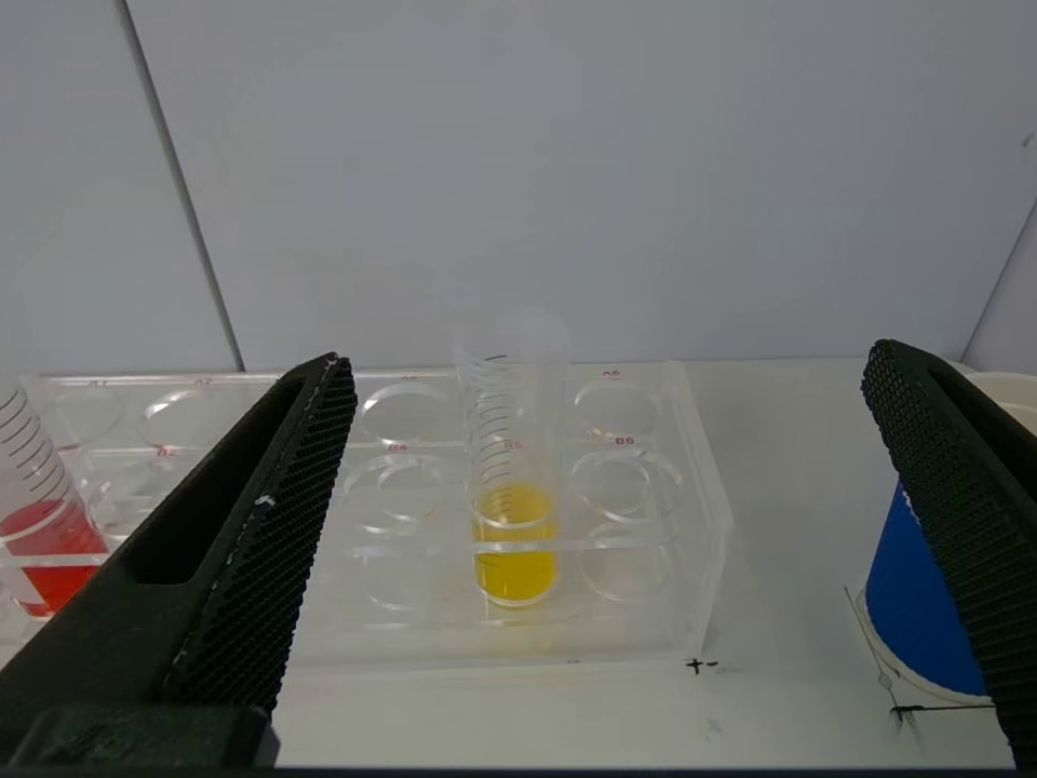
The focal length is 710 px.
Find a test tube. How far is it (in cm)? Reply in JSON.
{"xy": [503, 417], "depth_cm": 21.7}
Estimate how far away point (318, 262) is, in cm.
33.4
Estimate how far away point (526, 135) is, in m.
0.302
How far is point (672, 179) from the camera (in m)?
0.319
